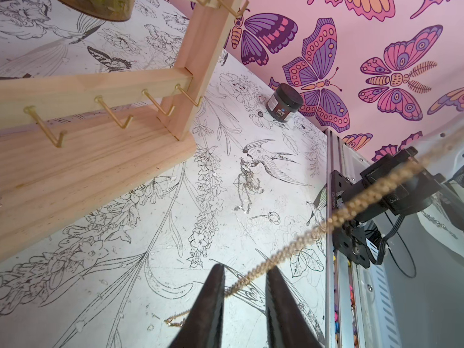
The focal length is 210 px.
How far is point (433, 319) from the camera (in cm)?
35.5
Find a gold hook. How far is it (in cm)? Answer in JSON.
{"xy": [30, 110], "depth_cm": 12.4}
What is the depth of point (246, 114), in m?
0.446
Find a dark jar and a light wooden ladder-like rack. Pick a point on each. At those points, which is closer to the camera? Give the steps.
Dark jar: at (285, 102), depth ≈ 47.8 cm
Light wooden ladder-like rack: at (56, 181), depth ≈ 17.6 cm
Comparison: 17.6 < 47.8
Closer: light wooden ladder-like rack
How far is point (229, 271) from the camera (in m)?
0.222
